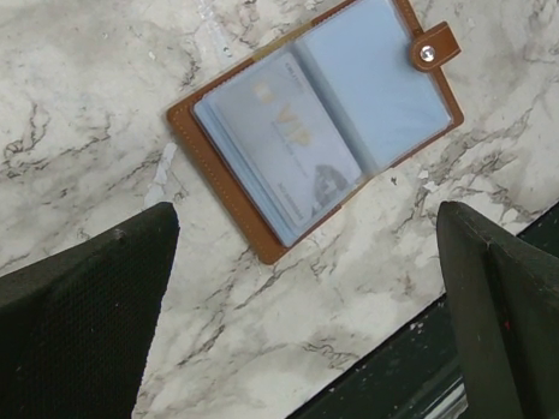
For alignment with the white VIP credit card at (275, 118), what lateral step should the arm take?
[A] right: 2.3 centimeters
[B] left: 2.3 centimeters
[B] left: 2.3 centimeters
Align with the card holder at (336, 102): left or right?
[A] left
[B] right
[B] right
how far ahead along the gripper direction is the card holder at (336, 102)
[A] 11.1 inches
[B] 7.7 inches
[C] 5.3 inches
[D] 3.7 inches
[C] 5.3 inches
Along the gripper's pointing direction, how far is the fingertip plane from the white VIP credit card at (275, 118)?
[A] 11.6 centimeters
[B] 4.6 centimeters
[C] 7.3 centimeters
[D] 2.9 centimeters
[A] 11.6 centimeters
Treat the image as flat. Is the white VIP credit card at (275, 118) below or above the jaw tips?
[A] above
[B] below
[A] above
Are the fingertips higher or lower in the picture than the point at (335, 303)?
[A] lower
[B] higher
[B] higher
